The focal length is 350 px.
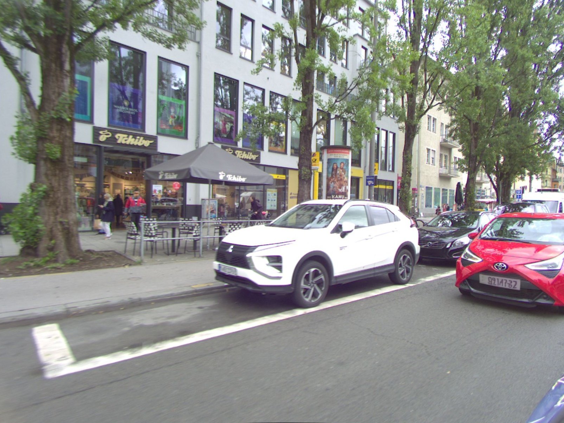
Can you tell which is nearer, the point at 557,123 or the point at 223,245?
the point at 223,245

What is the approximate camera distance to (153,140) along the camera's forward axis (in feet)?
53.0

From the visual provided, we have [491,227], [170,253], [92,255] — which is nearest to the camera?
[491,227]

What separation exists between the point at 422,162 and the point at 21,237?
40156 mm

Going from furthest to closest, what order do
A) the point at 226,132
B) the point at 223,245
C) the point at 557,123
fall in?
the point at 557,123 → the point at 226,132 → the point at 223,245

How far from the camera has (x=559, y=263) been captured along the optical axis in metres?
5.08

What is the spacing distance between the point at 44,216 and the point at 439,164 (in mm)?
44598

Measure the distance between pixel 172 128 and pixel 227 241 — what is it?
511 inches

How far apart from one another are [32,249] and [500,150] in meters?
28.5

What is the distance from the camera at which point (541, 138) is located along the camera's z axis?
26.0 meters

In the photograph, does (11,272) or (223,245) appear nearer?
(223,245)

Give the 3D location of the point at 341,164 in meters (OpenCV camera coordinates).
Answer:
(2.70, -2.09, 15.88)

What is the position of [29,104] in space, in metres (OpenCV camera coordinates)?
(-5.30, -2.16, 7.41)

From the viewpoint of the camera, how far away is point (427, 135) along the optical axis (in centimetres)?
4128

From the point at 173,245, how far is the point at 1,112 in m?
8.12

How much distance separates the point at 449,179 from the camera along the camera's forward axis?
46461 millimetres

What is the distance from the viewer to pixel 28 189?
25.9 ft

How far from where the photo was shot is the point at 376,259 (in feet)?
20.7

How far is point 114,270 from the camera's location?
7.14 m

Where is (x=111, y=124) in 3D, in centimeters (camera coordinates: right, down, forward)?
(-725, -354, 1498)

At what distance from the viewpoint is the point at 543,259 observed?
5.02 metres

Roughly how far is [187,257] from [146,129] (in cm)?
931

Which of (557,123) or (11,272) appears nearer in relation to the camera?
(11,272)
